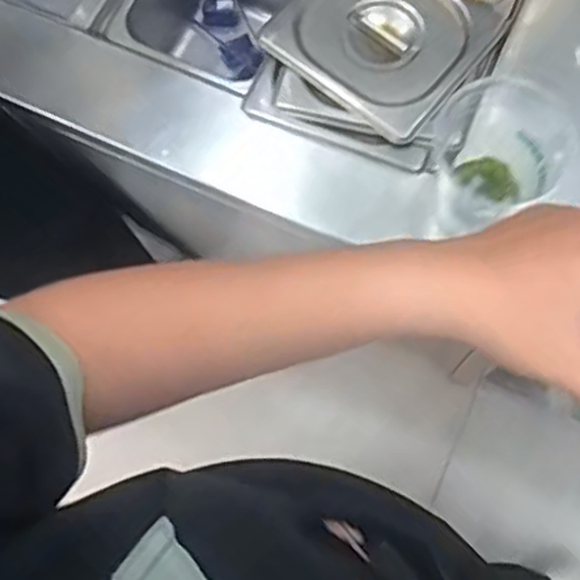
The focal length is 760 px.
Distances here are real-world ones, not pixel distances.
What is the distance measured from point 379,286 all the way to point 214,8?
1.845ft

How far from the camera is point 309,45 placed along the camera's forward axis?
2.212 feet

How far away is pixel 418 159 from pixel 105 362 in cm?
37.0

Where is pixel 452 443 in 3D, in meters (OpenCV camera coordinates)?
(0.284, 0.260, 1.342)

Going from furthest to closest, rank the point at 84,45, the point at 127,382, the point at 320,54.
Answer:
1. the point at 84,45
2. the point at 320,54
3. the point at 127,382

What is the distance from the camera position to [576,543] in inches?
50.44

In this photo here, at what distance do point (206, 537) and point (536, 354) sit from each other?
9.52 inches

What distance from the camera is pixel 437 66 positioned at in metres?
0.653

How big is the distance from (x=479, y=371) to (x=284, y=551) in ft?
2.772

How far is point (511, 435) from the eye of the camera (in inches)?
51.85

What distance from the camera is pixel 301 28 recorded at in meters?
0.677

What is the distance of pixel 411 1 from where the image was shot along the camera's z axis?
677mm

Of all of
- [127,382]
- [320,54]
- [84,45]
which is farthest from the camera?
[84,45]

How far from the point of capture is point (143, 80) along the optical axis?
2.535 feet

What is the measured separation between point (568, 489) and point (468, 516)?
0.588 feet

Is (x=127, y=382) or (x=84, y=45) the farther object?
(x=84, y=45)

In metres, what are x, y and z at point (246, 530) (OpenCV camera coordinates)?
(-0.024, 0.149, 0.517)

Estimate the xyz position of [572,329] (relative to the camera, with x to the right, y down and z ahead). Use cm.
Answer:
(12.3, 1.7, 32.4)

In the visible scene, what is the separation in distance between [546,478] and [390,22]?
3.010 ft

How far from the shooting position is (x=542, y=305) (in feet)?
1.072

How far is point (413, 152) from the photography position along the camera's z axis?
25.80 inches
